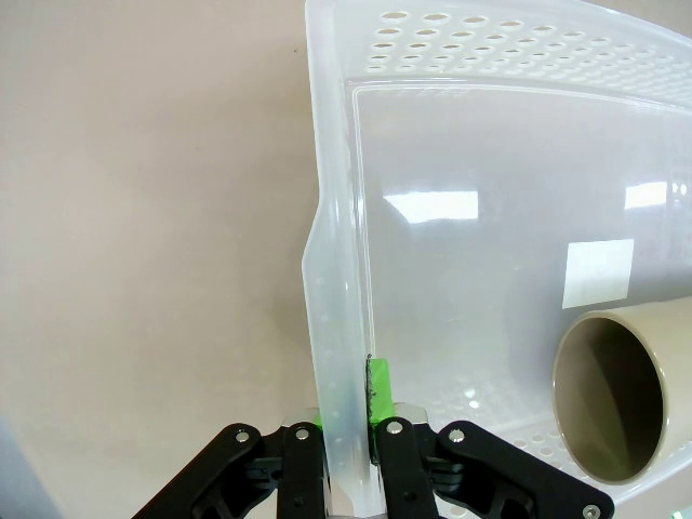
(1) Estimate, in the real 3D scene, the distance from the point at (x=44, y=121) to the point at (x=396, y=231). (in cm) No need to be exact. Digits only.
Solution: 22
(2) How far is it from the point at (x=554, y=183) over to the point at (x=261, y=112) (cm)? No need to be exact. Digits only.
Solution: 15
(3) Along the viewing direction, how far away is the point at (x=554, y=183) (cm)? No need to be exact. Digits only.
Solution: 17
